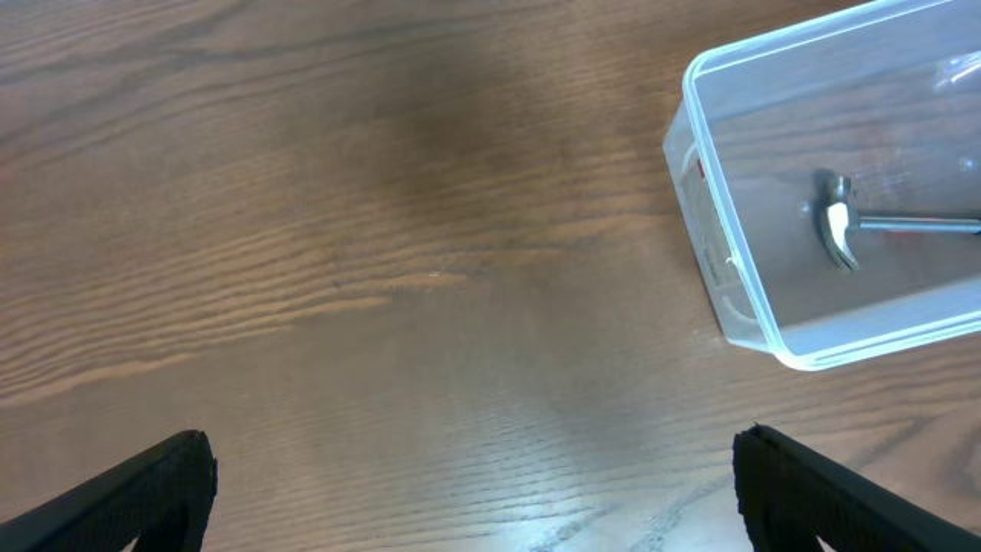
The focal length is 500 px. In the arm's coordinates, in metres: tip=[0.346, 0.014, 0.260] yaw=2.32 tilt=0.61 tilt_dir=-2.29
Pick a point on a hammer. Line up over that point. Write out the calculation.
Hammer: pixel (843, 220)
Where the gripper would land: (514, 379)
Offset right in the image ≈ 0.239 m
Offset up in the image ≈ 0.118 m
Image right, in the arm's axes = (cos(yaw), sin(yaw)) = (cos(2.32), sin(2.32)) = (-0.681, 0.732)
Image up, in the arm's axes = (-sin(yaw), cos(yaw)) = (-0.732, -0.681)
Move = offset right × image right + offset up × image up = 0.239 × (-0.681, 0.732) + 0.118 × (-0.732, -0.681) = (-0.249, 0.095) m
New position = tip + move = (0.346, 0.014) + (-0.249, 0.095) = (0.097, 0.109) m
Length of the move = √((-0.249)² + 0.095²) = 0.267 m
Lined up before moving (within 0.02 m)? 0.267 ≥ 0.02, so no
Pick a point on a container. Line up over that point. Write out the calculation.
Container: pixel (843, 94)
Where the gripper would land: (514, 379)
Offset right in the image ≈ 0.247 m
Offset up in the image ≈ 0.214 m
Image right, in the arm's axes = (cos(yaw), sin(yaw)) = (cos(2.32), sin(2.32)) = (-0.681, 0.732)
Image up, in the arm's axes = (-sin(yaw), cos(yaw)) = (-0.732, -0.681)
Move = offset right × image right + offset up × image up = 0.247 × (-0.681, 0.732) + 0.214 × (-0.732, -0.681) = (-0.325, 0.035) m
New position = tip + move = (0.346, 0.014) + (-0.325, 0.035) = (0.021, 0.049) m
Length of the move = √((-0.325)² + 0.035²) = 0.327 m
Lined up before moving (within 0.02 m)? 0.327 ≥ 0.02, so no
